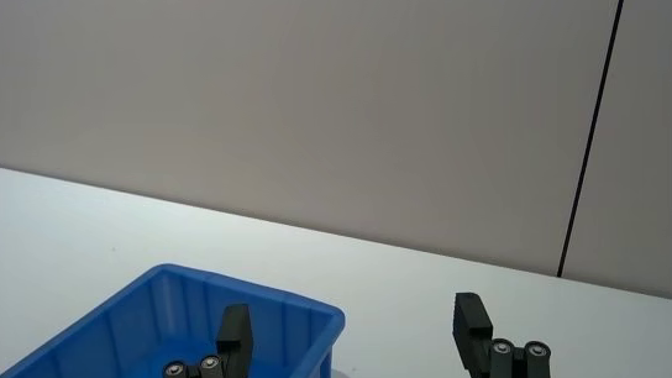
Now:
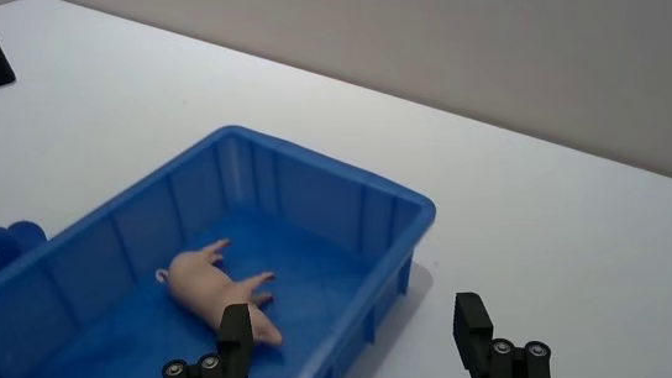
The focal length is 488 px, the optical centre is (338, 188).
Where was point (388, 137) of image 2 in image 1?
[304, 264]
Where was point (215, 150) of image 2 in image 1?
[149, 286]
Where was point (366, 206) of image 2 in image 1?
[286, 322]
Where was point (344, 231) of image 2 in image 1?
[269, 348]
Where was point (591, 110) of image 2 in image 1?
[467, 225]
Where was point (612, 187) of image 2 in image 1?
[493, 286]
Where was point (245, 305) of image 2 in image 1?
out of view
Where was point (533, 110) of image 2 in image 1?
[423, 230]
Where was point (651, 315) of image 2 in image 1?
out of view
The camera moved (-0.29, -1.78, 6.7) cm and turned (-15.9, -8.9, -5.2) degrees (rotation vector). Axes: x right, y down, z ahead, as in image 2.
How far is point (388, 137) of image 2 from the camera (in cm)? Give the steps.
In image 1: (304, 264)
Lens distortion: small
Corrected for the turn = (304, 264) rotated by (15.9, 8.9, 5.2) degrees = (380, 128)
Parallax in y = 128 - 137 = -9 px, too small to triangulate
Depth ~ 49.3 cm
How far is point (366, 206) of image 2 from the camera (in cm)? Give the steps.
In image 1: (286, 322)
Lens distortion: small
Corrected for the turn = (286, 322) rotated by (15.9, 8.9, 5.2) degrees = (357, 181)
Parallax in y = 181 - 206 = -25 px
Pixels from centre = 181 - 188 = -7 px
Depth = (focal length * move down - pixels from centre * move ahead) / parallax = (488 * (-1.78) - (-7) * 6.7) / (-25) = (-868.64 - (-46.9)) / (-25) = -821.74 / (-25) = 32.9 cm
